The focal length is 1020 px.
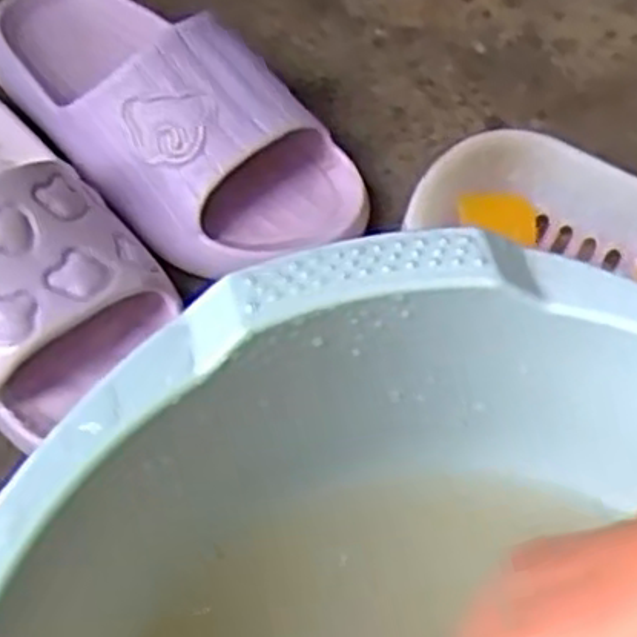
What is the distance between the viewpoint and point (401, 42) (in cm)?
64.4

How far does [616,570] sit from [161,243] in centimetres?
32.3

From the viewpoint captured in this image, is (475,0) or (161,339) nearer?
(161,339)

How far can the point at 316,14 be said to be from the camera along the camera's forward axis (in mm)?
652

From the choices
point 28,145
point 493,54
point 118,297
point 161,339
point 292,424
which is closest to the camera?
point 161,339

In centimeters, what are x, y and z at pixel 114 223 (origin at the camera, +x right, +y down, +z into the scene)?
(-10.0, -4.7, 52.0)

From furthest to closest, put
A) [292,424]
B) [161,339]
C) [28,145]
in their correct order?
[28,145] > [292,424] > [161,339]

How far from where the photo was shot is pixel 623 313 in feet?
1.184

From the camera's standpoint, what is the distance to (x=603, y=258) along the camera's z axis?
530 millimetres

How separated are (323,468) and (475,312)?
0.333 feet

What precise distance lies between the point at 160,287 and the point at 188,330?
6.32 inches

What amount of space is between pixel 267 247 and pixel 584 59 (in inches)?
9.64

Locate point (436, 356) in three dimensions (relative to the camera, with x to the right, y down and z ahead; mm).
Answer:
(45, 15, 387)

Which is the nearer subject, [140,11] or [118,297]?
[118,297]

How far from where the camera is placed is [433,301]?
14.16 inches

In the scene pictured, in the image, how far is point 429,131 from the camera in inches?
23.84

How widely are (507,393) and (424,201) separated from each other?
0.151 meters

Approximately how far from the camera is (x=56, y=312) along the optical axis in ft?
1.548

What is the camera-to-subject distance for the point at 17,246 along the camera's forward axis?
1.553 feet

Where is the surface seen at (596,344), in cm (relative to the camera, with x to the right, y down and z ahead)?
(10.3, 0.9, 37.1)

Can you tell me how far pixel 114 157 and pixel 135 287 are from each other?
9.1 cm

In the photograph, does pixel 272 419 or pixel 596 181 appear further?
pixel 596 181

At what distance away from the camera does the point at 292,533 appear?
426 mm
